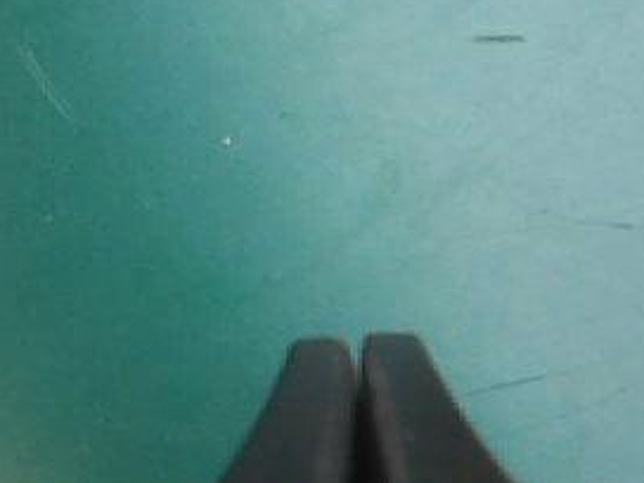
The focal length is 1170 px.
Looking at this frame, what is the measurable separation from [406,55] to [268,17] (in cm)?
2.4

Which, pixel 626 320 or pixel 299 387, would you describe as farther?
pixel 626 320

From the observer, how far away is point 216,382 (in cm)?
18.5

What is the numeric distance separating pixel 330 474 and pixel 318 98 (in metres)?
0.109

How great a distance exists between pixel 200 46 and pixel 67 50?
0.022 m

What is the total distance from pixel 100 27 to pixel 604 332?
9.6cm

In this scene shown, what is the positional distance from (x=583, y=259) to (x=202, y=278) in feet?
0.199

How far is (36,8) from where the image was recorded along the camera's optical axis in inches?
7.67

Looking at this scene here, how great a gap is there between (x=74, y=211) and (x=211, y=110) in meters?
0.027

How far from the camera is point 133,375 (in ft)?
0.609

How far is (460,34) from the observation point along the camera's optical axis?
0.193 metres

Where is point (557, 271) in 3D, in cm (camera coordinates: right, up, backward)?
(3.8, -0.5, -18.7)

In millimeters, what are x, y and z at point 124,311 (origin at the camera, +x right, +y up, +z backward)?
(-31, -11, -187)

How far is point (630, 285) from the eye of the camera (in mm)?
187

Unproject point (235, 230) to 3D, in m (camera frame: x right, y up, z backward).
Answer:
(-0.014, 0.002, -0.189)

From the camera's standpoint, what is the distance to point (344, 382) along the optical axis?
0.347 ft

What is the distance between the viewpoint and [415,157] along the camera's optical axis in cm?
19.0

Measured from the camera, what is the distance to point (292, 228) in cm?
18.9

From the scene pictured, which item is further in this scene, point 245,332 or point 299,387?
point 245,332

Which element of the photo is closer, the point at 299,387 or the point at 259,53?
the point at 299,387

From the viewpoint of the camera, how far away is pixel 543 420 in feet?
0.604
